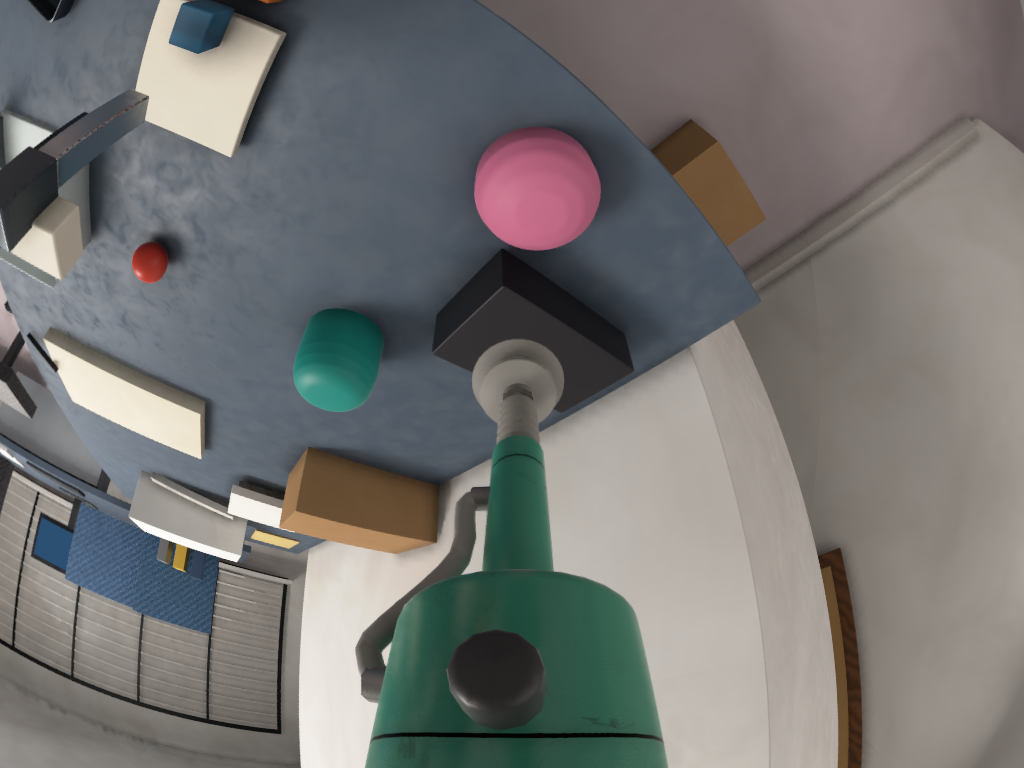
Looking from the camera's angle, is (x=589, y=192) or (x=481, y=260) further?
(x=481, y=260)

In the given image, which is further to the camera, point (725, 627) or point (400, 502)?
point (400, 502)

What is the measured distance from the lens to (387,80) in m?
0.226

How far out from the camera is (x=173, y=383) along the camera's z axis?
1.727 ft

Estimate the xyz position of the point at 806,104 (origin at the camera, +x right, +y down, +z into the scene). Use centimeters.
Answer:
(88.9, -84.4, 73.0)

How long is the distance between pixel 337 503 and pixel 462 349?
505 millimetres

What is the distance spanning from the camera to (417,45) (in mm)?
205

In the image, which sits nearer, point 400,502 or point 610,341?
point 610,341

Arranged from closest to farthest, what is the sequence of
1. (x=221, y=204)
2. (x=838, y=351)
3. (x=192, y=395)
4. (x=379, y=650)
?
(x=379, y=650) < (x=221, y=204) < (x=192, y=395) < (x=838, y=351)

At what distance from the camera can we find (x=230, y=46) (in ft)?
0.521

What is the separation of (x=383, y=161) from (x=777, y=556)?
64.8cm

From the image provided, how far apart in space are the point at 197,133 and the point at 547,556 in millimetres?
396

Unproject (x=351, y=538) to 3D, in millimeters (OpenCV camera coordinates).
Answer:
(-370, 356, 805)

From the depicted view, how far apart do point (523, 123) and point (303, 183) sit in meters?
0.202

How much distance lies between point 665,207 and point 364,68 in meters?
0.291

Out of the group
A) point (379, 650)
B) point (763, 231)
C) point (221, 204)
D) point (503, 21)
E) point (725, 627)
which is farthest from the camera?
point (763, 231)

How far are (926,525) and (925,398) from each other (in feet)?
1.189

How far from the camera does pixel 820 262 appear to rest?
1.080 metres

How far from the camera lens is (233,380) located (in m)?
0.528

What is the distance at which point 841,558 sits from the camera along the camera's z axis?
727 millimetres

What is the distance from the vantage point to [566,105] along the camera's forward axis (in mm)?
252

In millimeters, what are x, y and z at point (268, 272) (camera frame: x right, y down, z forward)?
(-272, -125, 368)

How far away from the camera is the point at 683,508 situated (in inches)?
16.75
